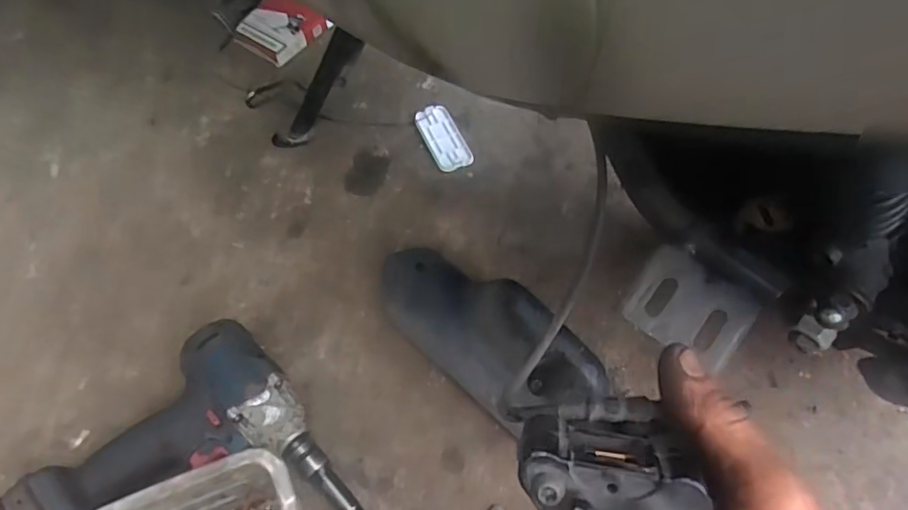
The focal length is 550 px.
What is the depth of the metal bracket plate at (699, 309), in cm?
35.1
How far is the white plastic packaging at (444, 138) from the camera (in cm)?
64.3
